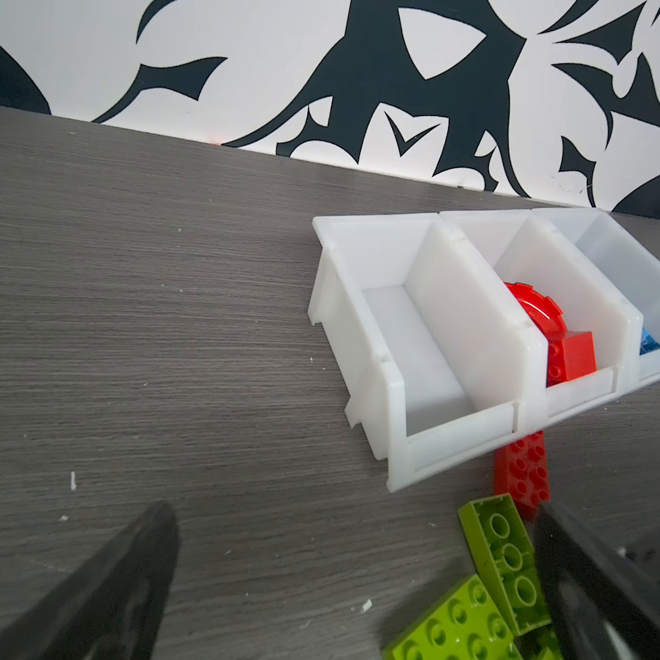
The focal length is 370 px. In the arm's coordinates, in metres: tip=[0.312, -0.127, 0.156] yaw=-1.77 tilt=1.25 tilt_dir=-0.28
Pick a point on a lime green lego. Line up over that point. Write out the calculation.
Lime green lego: pixel (493, 528)
Where the gripper would land: (278, 617)
Error right in the image ≈ 0.132 m
Error up in the image ≈ 0.044 m
Image right, in the arm's axes = (cos(yaw), sin(yaw)) = (cos(-1.77), sin(-1.77)) = (-0.198, -0.980)
Image up, in the arm's axes = (-sin(yaw), cos(yaw)) = (0.980, -0.198)
Move = error right × image right + error up × image up = 0.132 × (-0.198, -0.980) + 0.044 × (0.980, -0.198) = (0.017, -0.138) m
Target = tip + move = (0.312, -0.127) + (0.017, -0.138) = (0.329, -0.265) m
Length of the move = √(0.017² + (-0.138)²) = 0.139 m
Lined up before moving (within 0.02 m)? 0.139 ≥ 0.02, so no
